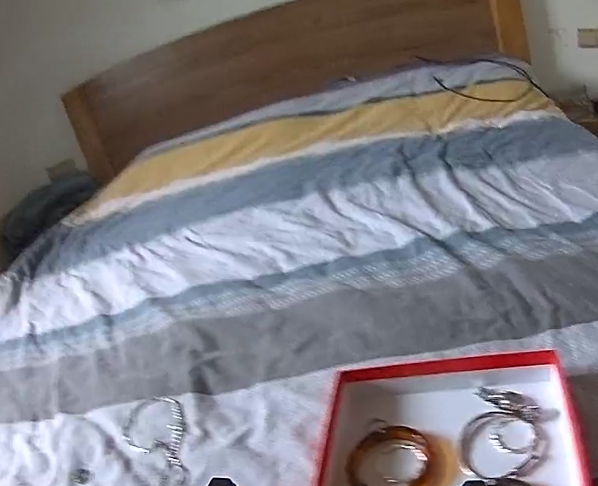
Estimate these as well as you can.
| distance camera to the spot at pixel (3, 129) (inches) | 79.8 |
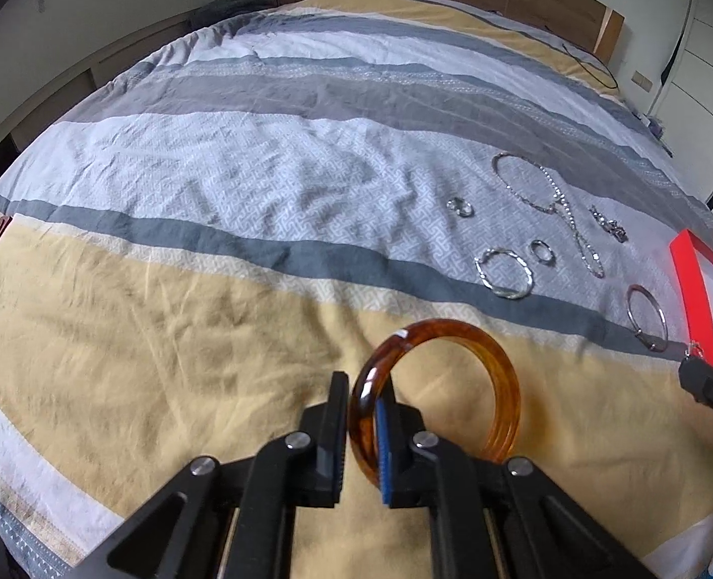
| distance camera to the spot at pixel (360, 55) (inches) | 17.7 |
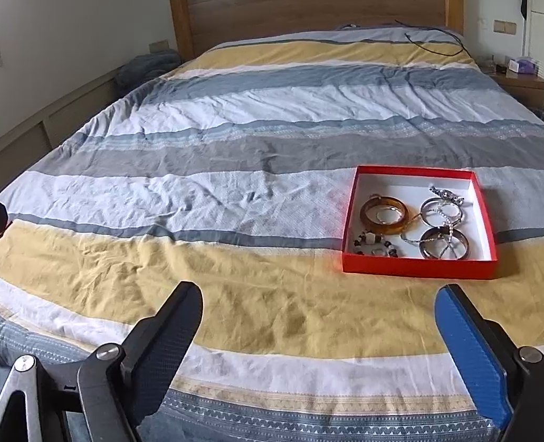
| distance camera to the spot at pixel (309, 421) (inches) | 10.4 |
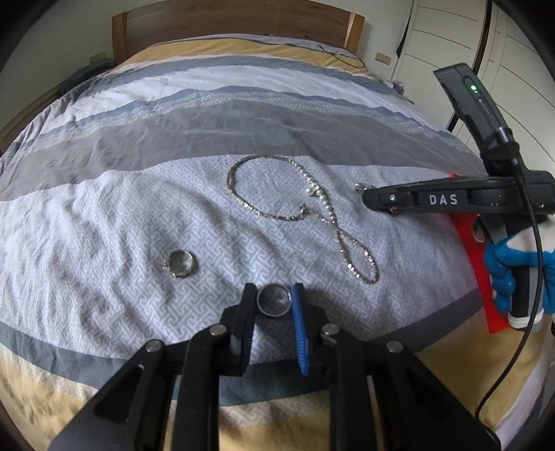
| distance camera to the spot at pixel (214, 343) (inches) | 2.6 |
